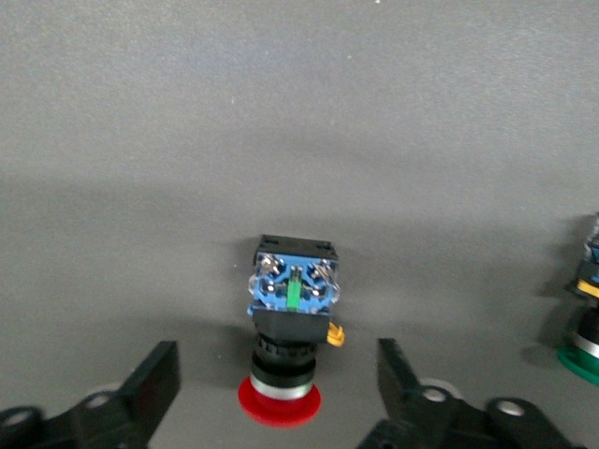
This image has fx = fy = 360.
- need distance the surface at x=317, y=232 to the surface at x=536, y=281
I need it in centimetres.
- 11.4 centimetres.
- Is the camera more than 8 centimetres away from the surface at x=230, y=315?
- Yes.
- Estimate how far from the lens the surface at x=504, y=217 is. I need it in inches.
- 6.8 inches.
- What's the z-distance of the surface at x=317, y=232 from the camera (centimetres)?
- 17.2 centimetres.
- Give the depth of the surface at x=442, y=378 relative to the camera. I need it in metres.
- 0.194 metres.
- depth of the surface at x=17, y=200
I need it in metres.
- 0.165 metres.
